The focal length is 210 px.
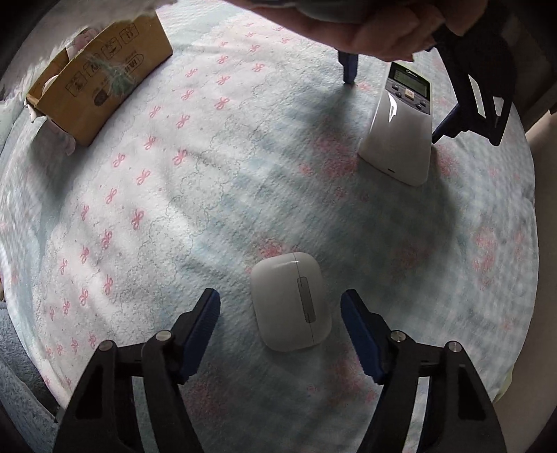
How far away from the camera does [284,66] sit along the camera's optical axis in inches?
6.27

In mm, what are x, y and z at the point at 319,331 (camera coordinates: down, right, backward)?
(54, 24, -114)

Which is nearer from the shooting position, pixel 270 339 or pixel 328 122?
pixel 270 339

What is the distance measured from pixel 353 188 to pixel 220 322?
0.126 m

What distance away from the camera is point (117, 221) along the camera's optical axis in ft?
0.450

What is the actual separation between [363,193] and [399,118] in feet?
0.253

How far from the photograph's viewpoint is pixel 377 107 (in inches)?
5.38

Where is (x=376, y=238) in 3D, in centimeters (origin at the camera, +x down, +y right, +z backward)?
(0.1, 6.7, -13.3)

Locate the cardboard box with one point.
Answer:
(101, 75)

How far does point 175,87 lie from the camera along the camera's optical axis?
0.164m

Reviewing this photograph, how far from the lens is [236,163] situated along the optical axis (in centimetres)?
14.4

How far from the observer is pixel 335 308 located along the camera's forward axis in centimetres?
12.6

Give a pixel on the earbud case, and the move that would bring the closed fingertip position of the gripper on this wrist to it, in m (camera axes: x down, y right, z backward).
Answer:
(290, 301), offset (-0.001, 0.006, 0.013)

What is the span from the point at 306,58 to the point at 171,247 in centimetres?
21.9

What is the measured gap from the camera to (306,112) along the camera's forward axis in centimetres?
15.0

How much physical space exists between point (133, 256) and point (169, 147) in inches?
3.64

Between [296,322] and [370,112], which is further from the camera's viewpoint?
[370,112]

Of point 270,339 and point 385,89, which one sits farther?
point 385,89

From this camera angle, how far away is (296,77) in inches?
6.16
